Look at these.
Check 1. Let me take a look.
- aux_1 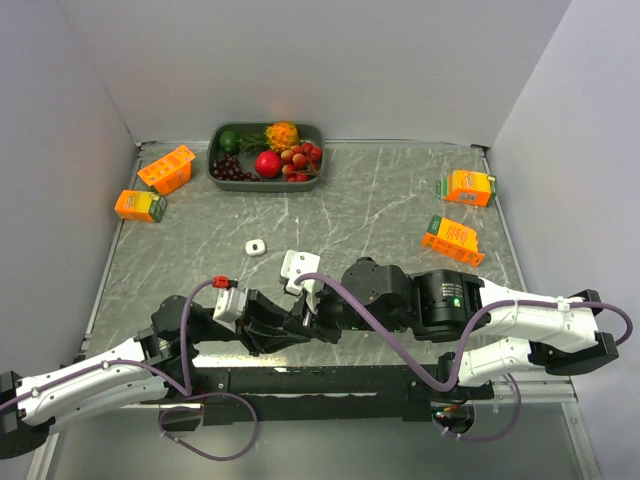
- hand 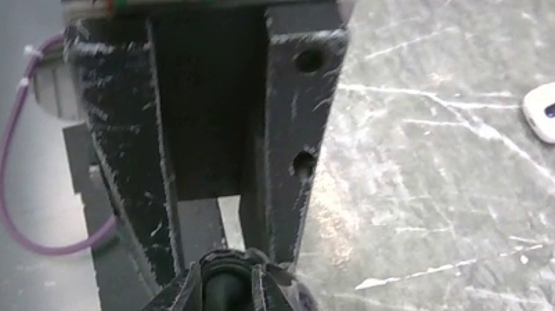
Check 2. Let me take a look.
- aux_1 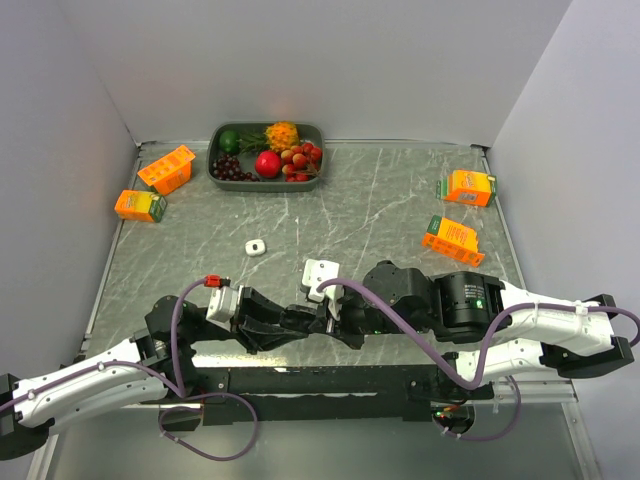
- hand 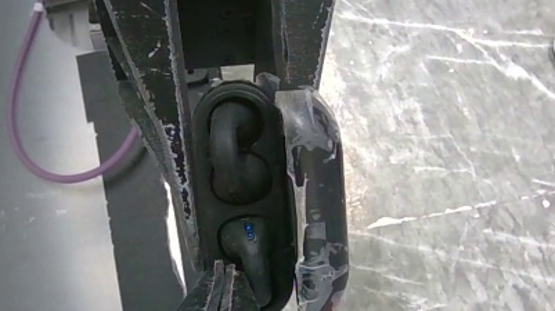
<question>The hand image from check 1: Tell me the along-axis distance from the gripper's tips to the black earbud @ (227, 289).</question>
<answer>About 0.7 cm.</answer>
